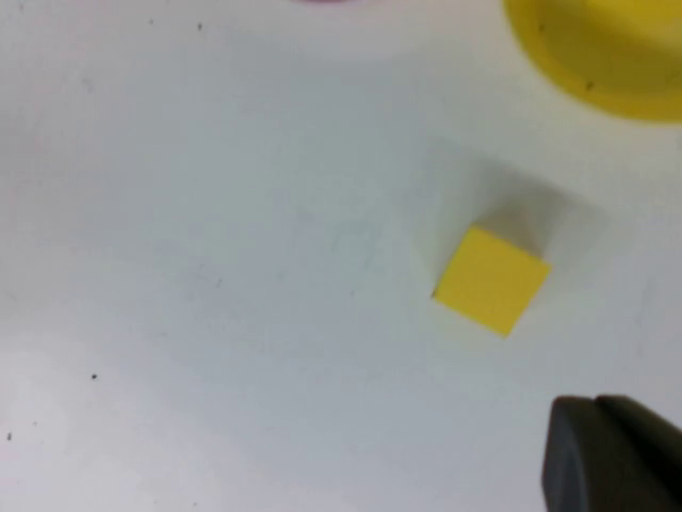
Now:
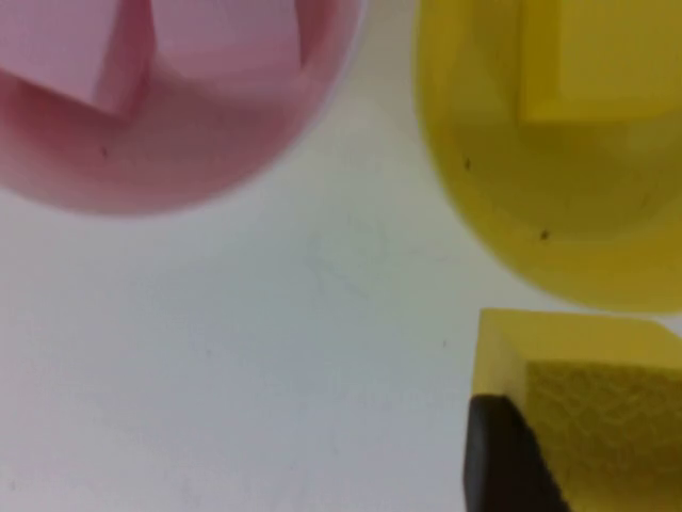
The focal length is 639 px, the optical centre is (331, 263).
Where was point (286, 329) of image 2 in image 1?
[374, 119]
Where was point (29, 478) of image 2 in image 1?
[188, 188]
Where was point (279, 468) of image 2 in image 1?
[350, 219]
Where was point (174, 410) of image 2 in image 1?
[288, 162]
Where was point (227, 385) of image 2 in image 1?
[326, 152]
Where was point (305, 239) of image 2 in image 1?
[401, 53]
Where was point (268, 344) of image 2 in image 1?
[360, 127]
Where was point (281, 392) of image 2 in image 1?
[362, 164]
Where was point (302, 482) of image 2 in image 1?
[364, 232]
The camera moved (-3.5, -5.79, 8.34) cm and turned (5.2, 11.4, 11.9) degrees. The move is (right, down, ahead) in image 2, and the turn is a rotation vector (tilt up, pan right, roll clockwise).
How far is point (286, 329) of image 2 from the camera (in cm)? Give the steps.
In image 1: (374, 119)
Lens distortion: small
Without the rotation = (374, 119) rotated by (-5.2, -11.4, -11.9) degrees = (223, 185)
Disparity in y = 185 - 329 = -144 px
Pixels from centre = 185 - 263 = -78 px
Depth = (focal length * move down - pixels from centre * move ahead) / disparity = (639 * (-5.79) - (-78) * 8.34) / (-144) = (-3699.81 - (-650.52)) / (-144) = -3049.29 / (-144) = 21.2 cm
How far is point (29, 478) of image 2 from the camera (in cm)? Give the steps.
In image 1: (188, 188)
Lens distortion: small
Without the rotation = (188, 188) rotated by (-5.2, -11.4, -11.9) degrees = (41, 290)
Disparity in y = 290 - 478 = -188 px
Pixels from centre = 290 - 263 = 27 px
Depth = (focal length * move down - pixels from centre * move ahead) / disparity = (639 * (-5.79) - 27 * 8.34) / (-188) = (-3699.81 - 225.18) / (-188) = -3924.99 / (-188) = 20.9 cm
